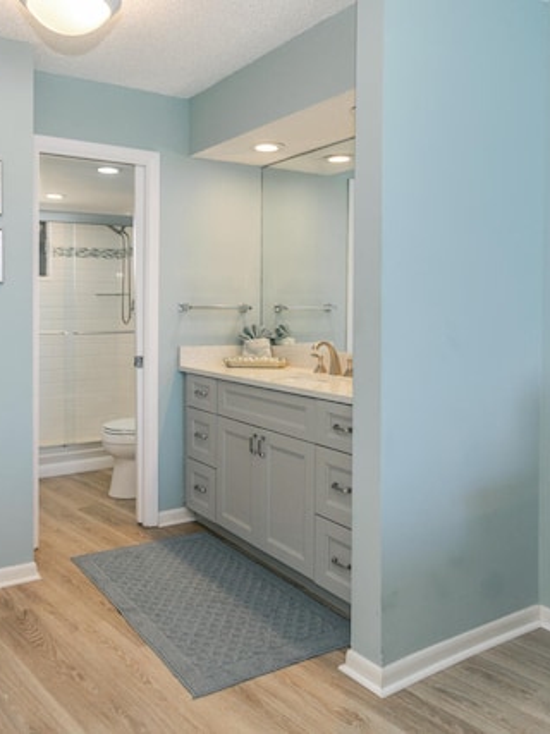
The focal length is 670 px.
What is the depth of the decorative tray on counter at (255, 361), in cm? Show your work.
Endpoints: (223, 361), (287, 362)
Actual size ≈ 34.8 cm
Size in pixels = √((287 − 223)² + (362 − 361)²) = 64 px
Distance from the camera = focal length × actual size ÷ size in pixels = 670 × 34.8 ÷ 64 = 364.3 cm
